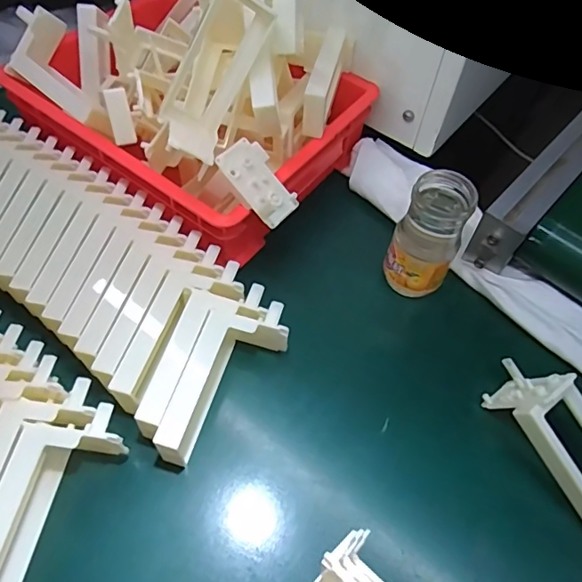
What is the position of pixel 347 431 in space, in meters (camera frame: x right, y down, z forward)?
(0.048, 0.120, 0.429)

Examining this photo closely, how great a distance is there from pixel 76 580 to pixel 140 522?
0.179 ft

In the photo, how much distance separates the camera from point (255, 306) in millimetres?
438

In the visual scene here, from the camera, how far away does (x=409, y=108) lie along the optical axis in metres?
0.55

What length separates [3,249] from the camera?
1.481 feet

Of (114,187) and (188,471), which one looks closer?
(188,471)

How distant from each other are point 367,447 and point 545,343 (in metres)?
0.20

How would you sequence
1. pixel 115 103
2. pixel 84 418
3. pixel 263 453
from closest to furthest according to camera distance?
pixel 84 418 < pixel 263 453 < pixel 115 103

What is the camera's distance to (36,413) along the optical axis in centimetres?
37.5

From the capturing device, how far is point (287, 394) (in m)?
0.45

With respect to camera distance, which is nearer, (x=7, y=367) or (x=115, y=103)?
(x=7, y=367)

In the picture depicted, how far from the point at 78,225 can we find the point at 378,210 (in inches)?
12.35

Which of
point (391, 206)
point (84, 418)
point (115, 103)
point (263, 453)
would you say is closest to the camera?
point (84, 418)

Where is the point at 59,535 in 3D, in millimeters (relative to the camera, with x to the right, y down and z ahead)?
(-174, 183, 375)

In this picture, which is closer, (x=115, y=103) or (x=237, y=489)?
(x=237, y=489)

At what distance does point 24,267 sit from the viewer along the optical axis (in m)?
0.44

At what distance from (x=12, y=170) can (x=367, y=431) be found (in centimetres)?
43.2

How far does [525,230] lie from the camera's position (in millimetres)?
447

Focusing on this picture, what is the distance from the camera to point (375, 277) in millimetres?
518

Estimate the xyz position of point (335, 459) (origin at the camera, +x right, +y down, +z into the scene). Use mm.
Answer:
(37, 140, 416)

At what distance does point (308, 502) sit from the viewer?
395mm

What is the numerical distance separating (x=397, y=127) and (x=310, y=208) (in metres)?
0.14

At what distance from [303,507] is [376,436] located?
8.5cm
